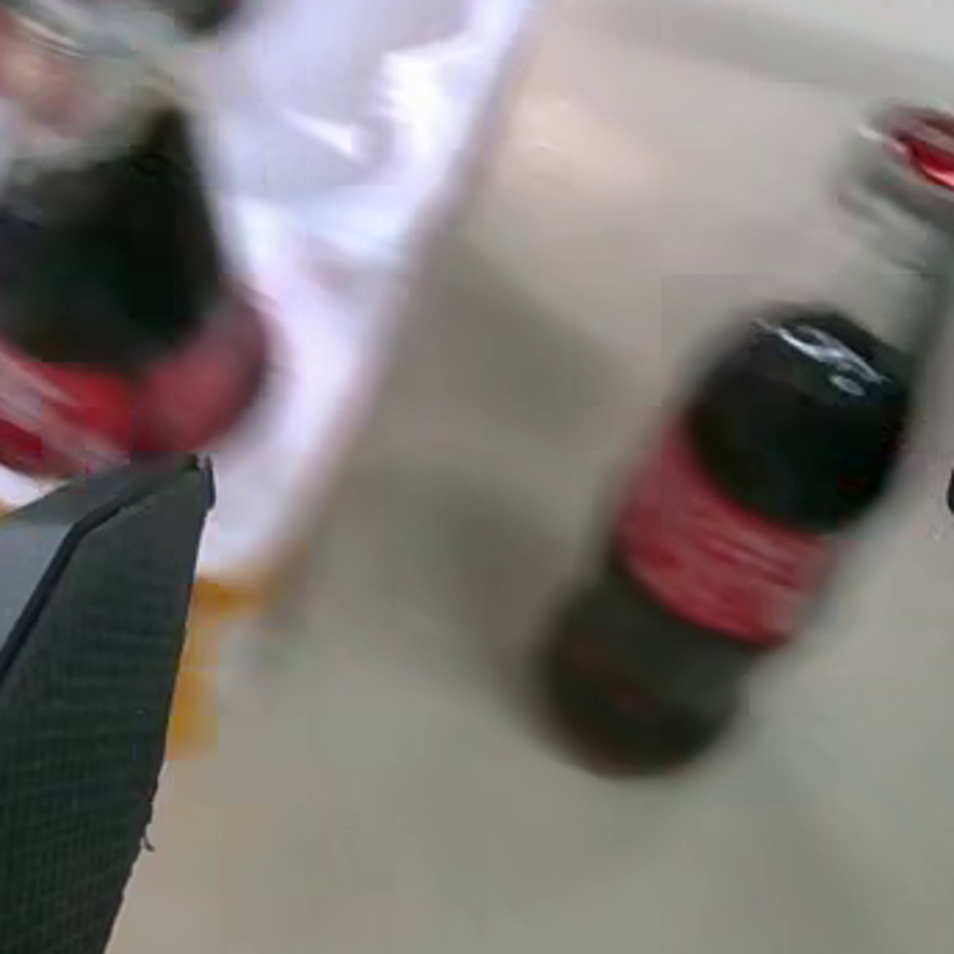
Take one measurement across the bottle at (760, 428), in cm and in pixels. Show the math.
True span: about 3.9 cm
Edges: (694, 389), (877, 498)
Span in the image = sqrt((877 - 694)^2 + (498 - 389)^2) = 213 px
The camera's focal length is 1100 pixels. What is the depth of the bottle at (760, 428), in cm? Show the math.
Depth = focal length * true span / span in the image = 1100 * 3.9 / 213 = 20.1 cm
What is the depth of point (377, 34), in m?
0.292
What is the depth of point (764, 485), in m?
0.199
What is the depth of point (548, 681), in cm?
27.1
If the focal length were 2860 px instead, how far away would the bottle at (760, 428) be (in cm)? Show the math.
Depth = focal length * true span / span in the image = 2860 * 3.9 / 213 = 52.4 cm
